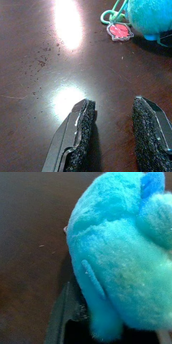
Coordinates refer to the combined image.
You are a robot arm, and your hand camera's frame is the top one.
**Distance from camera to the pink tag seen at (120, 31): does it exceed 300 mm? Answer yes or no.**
No

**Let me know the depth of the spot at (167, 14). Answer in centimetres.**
12.6

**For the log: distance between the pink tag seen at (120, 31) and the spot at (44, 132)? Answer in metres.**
0.142

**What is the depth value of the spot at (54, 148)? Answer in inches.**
2.7

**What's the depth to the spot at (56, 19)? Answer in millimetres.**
195

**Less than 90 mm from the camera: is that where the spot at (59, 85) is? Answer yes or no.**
No

